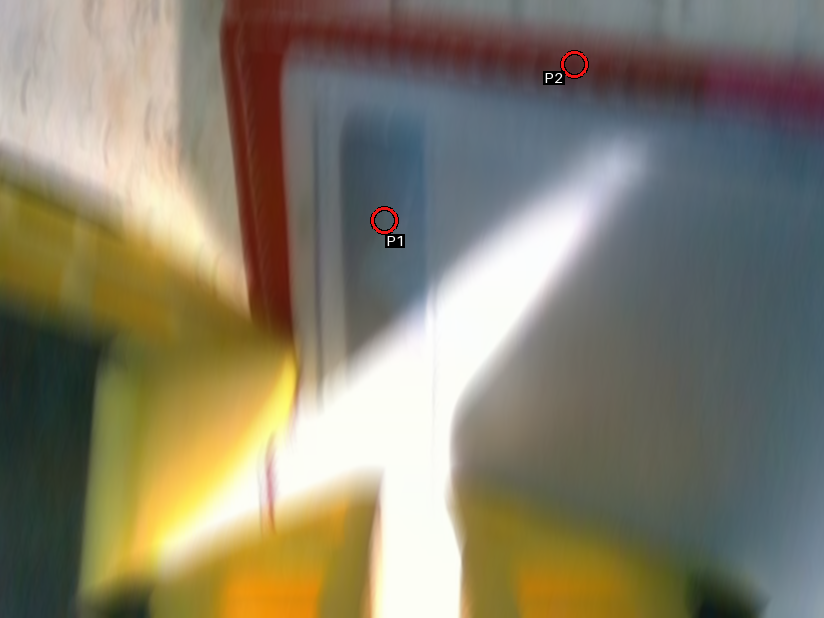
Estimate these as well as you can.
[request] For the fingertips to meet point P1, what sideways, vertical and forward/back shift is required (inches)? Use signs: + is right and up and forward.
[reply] -0.1, 1.6, 0.4
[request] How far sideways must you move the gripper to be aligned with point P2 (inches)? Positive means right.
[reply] 0.6
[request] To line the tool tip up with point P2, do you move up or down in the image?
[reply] up
